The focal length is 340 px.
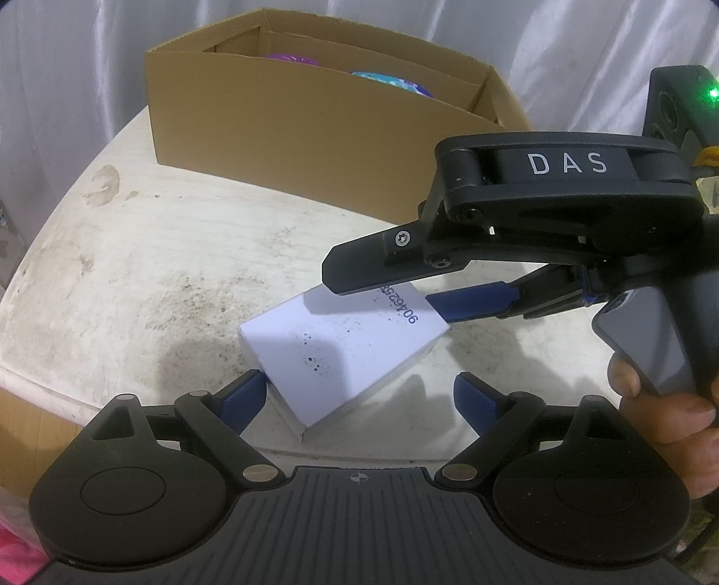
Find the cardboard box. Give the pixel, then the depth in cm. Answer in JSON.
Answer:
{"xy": [292, 131], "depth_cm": 21.6}

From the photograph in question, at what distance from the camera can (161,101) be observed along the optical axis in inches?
7.86

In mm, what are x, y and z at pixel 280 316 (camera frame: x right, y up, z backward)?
(-36, -9, -149)

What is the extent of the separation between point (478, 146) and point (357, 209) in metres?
0.199

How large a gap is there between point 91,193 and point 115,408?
0.252m

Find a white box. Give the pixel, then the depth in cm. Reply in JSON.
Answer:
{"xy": [342, 347], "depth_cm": 14.6}

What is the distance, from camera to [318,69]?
0.175m

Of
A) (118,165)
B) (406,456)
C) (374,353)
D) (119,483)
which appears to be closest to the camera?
(119,483)

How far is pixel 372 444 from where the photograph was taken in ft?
0.558

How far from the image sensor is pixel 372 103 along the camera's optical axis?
19.0 cm

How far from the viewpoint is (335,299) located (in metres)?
0.159

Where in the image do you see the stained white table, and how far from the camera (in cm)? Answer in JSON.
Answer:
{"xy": [135, 252], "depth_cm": 19.8}

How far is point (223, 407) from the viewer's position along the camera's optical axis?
0.331 ft

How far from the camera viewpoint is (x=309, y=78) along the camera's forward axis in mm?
182

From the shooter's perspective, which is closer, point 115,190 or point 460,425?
point 460,425

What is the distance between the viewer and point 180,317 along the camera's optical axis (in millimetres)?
183

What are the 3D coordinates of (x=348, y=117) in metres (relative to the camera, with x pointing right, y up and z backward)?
(-0.008, 0.116, -0.201)

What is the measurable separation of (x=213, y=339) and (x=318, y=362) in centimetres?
7.9

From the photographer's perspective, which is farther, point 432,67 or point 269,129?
point 432,67

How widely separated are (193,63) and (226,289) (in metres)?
0.163
